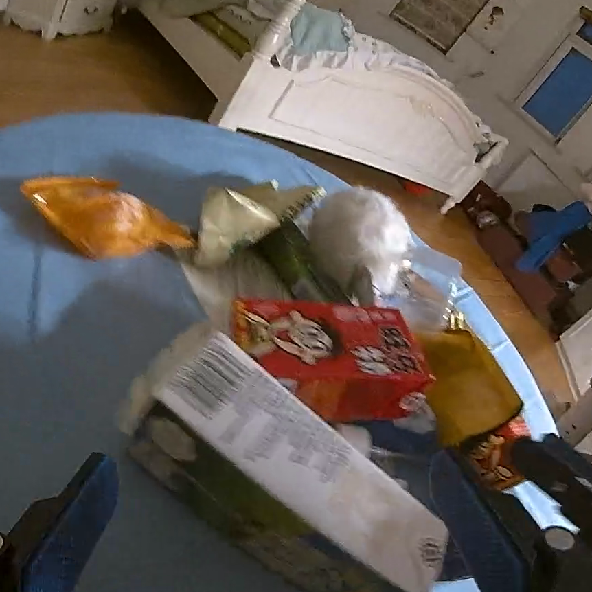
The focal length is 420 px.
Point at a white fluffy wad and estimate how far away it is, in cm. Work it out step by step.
Location: (358, 228)
Endpoints: (311, 217), (403, 259)
Size in the image = √((403 − 311)² + (259 − 217)²) = 101 px
Real size ≈ 6.1 cm
Distance = focal length × real size ÷ size in the image = 420 × 6.1 ÷ 101 = 25.4 cm
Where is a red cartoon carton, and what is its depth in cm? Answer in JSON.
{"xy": [354, 364], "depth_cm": 18.1}
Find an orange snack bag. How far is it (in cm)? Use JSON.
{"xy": [106, 222], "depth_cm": 19.7}
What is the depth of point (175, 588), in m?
0.13
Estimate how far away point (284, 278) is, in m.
0.26
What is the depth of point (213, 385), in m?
0.13
